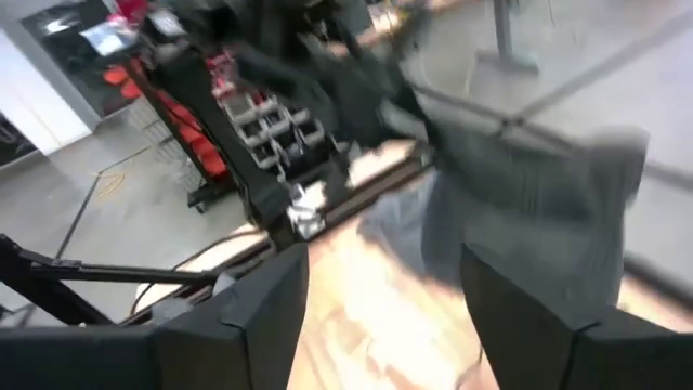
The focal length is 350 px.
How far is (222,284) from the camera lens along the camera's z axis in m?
0.624

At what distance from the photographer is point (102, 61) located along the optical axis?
2243 millimetres

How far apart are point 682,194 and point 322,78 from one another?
1.863 m

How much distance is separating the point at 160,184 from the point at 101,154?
2.104 metres

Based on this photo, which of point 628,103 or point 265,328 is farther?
point 628,103

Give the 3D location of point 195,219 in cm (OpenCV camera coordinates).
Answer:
(-118.3, 17.2, 269.8)

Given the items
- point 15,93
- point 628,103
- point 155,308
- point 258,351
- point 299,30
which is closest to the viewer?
point 258,351

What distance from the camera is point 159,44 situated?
0.433 meters

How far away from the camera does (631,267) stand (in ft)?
1.426

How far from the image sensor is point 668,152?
1.657 meters

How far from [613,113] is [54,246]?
14.590 feet

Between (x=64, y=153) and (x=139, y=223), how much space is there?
11.279 feet

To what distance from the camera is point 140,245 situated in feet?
8.791

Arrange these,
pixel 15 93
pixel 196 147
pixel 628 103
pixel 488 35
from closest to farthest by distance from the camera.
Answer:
pixel 628 103 → pixel 196 147 → pixel 488 35 → pixel 15 93

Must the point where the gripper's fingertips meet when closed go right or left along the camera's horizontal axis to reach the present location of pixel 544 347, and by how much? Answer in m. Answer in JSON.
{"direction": "right", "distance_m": 0.027}

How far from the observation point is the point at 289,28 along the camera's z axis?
9.76 inches

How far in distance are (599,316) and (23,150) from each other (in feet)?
22.318

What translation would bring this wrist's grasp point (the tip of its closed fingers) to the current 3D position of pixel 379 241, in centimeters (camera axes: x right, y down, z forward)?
(4.7, 6.0, 52.1)

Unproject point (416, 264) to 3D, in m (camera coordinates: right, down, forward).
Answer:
(0.110, 0.108, 0.556)

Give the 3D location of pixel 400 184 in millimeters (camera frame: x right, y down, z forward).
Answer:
(111, -26, 738)

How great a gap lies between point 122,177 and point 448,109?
12.141 ft

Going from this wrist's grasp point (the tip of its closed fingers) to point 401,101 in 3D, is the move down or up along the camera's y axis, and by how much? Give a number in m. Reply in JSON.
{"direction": "up", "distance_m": 0.099}

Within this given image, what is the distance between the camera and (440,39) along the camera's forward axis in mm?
4090

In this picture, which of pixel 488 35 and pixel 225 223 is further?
pixel 488 35

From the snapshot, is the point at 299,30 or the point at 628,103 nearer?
the point at 299,30

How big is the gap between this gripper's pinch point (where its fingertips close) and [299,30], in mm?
204

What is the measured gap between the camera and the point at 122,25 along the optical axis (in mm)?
2232
